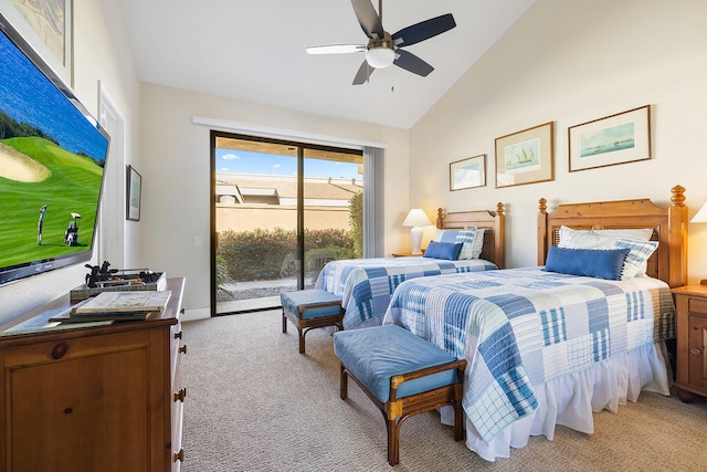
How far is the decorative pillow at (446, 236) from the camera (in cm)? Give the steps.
Edge pixels: (436, 230), (462, 229)
Actual size ≈ 35.3 cm
Size in the image = √((462 − 436)² + (230 − 229)²) = 26 px
Focal length ≈ 320 px
Depth = focal length × actual size ÷ size in the image = 320 × 35.3 ÷ 26 = 434.5 cm
